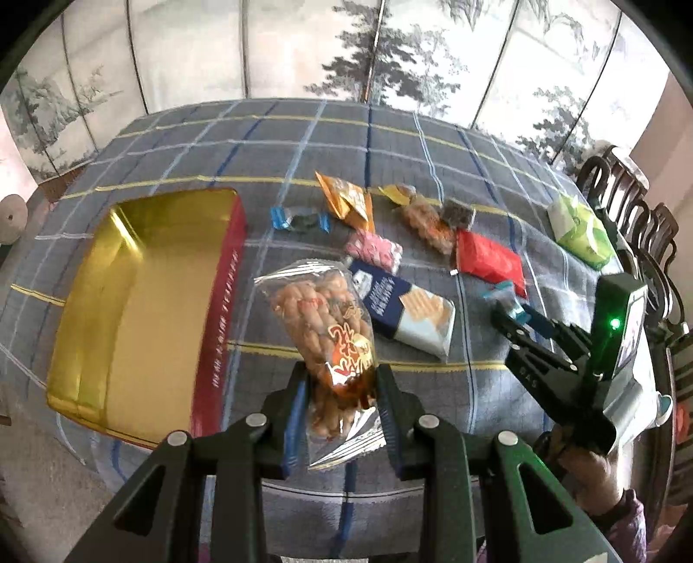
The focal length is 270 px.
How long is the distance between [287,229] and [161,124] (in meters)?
0.52

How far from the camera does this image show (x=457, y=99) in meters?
0.78

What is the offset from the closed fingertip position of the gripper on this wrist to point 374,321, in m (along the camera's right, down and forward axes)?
(0.027, -0.016, 0.088)

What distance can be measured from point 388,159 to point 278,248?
0.24 meters

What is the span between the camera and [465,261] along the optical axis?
0.841 ft

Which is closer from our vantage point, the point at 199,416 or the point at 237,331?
the point at 199,416

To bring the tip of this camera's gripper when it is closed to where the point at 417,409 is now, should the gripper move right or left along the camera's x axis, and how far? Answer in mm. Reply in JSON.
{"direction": "right", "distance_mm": 26}

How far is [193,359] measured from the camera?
0.20 meters

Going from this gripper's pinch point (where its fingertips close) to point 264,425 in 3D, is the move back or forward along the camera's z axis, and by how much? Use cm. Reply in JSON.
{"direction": "back", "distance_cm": 5.6}

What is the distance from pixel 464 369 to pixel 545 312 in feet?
0.50

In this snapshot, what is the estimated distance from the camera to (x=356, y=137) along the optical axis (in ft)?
1.28

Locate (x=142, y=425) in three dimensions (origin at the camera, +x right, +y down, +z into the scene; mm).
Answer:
(-171, 108, 161)

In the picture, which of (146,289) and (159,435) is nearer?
(159,435)

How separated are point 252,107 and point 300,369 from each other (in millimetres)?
584

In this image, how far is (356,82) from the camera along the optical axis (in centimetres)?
75.0

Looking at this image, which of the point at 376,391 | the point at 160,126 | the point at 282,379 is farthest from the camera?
the point at 160,126

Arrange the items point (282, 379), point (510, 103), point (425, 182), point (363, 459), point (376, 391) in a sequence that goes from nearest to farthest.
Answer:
point (376, 391) → point (363, 459) → point (282, 379) → point (425, 182) → point (510, 103)

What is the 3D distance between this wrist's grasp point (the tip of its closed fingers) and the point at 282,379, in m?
0.09

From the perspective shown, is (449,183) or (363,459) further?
(449,183)

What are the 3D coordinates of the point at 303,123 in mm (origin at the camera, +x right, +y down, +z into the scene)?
(-69, -321, 406)

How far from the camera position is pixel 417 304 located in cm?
22.8

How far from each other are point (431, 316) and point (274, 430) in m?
0.18

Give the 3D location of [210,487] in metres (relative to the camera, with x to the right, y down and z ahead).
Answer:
(-0.104, 0.149, 0.152)

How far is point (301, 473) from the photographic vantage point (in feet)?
0.54

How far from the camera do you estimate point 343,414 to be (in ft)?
0.36

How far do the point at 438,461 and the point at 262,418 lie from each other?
55 millimetres

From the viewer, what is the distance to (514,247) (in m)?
0.31
